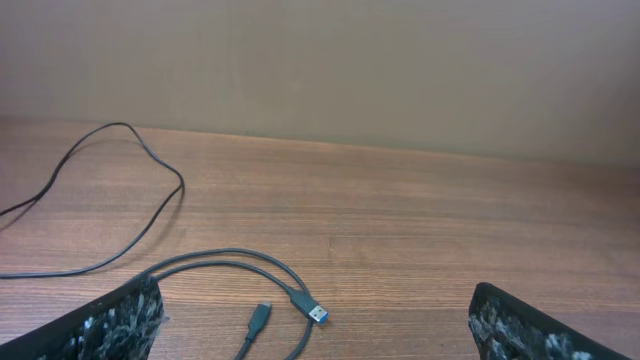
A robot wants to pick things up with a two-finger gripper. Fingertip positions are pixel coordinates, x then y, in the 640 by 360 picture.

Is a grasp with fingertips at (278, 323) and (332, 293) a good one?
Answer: Yes

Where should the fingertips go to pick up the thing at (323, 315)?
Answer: [[283, 325], [333, 298]]

